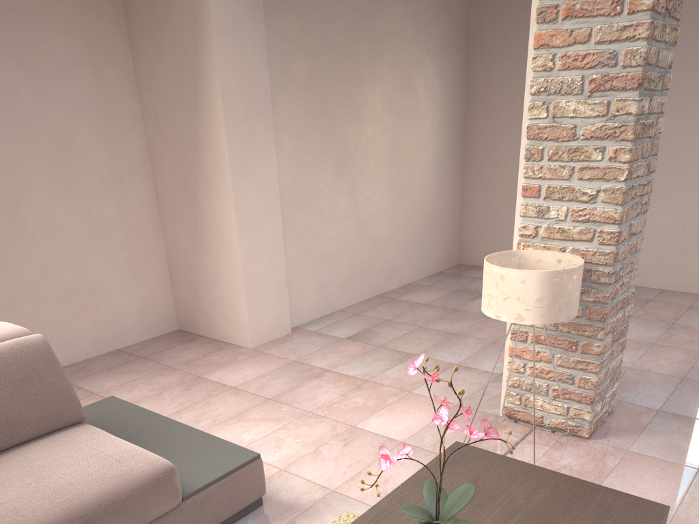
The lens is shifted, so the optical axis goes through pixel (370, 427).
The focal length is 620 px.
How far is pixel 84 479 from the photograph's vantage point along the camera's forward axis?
1896 mm

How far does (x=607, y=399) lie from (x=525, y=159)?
1.16 meters

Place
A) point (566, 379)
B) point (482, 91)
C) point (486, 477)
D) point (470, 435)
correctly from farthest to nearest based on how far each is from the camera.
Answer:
point (482, 91) → point (566, 379) → point (486, 477) → point (470, 435)

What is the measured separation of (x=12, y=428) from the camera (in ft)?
6.82

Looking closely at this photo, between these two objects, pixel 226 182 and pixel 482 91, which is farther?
pixel 482 91

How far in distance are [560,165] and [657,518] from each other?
150cm

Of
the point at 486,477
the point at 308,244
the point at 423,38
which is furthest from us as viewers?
the point at 423,38

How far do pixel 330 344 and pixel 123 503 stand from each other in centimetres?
242

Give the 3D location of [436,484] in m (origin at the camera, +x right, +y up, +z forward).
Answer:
(0.15, -0.13, 1.44)

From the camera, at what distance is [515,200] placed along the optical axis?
561 centimetres

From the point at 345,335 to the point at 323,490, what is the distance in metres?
1.97

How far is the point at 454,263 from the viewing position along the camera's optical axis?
6.09 metres

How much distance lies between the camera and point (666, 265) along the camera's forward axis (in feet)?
16.6

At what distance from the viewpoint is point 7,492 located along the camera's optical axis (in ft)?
6.01

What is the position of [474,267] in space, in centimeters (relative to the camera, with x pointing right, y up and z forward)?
(101, 156, 603)

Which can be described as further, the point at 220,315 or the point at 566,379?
the point at 220,315

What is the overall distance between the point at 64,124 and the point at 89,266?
794 mm

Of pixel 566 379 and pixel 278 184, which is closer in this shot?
pixel 566 379

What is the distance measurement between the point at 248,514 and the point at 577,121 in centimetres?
197

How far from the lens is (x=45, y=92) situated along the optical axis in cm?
340

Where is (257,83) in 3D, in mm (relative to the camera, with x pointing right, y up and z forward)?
(-655, 1995, 3591)

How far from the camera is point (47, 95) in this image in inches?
134

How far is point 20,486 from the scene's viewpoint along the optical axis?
1.86 metres
